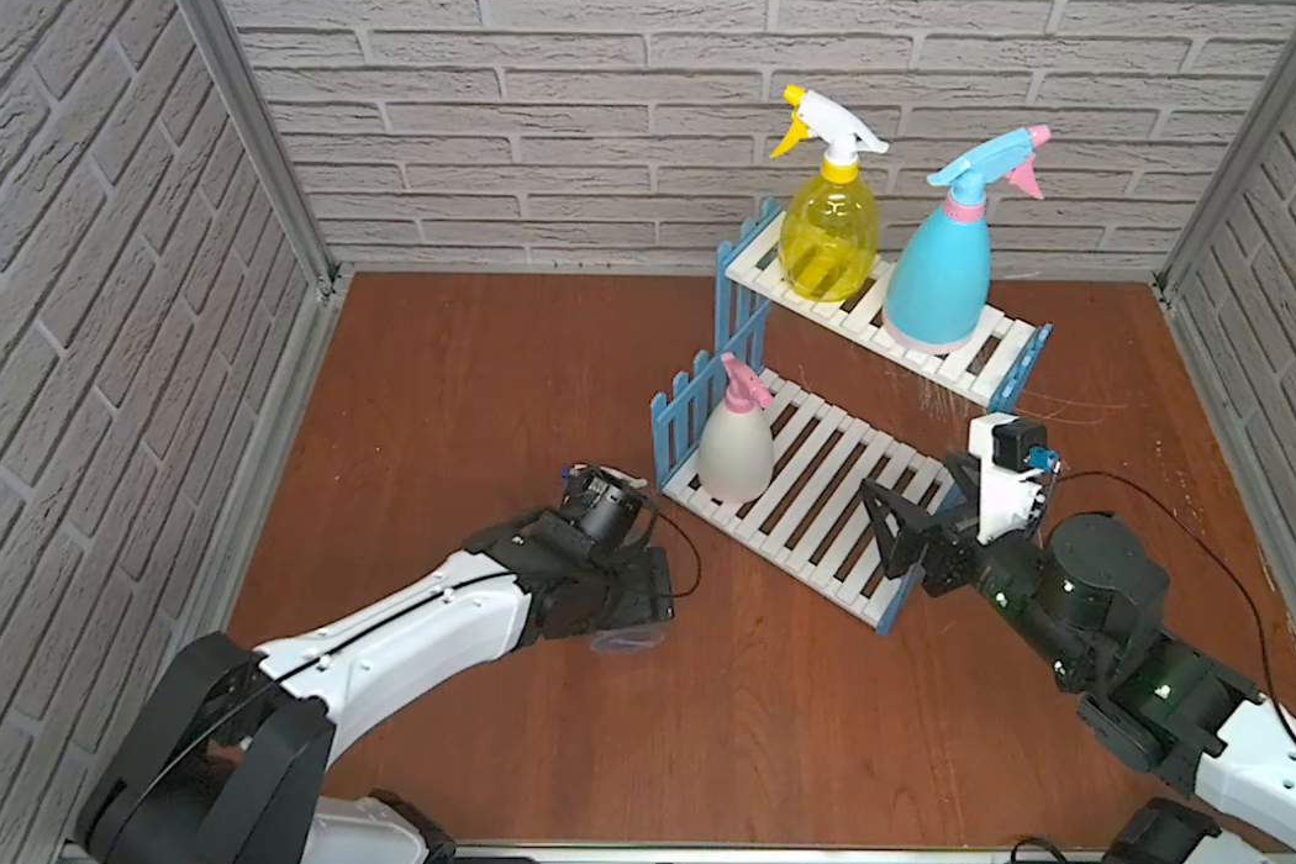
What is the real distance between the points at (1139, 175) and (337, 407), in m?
1.051
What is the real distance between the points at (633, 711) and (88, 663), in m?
0.495
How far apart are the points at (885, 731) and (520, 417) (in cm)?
53.7
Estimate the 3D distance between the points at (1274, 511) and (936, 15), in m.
0.703
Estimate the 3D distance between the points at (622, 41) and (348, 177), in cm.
41.5
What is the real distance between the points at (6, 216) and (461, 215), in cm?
54.9
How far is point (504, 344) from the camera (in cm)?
116.2
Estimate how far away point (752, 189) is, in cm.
115.4
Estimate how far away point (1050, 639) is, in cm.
61.9
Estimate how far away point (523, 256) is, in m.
1.251
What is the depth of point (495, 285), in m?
1.229
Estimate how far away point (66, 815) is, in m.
0.784
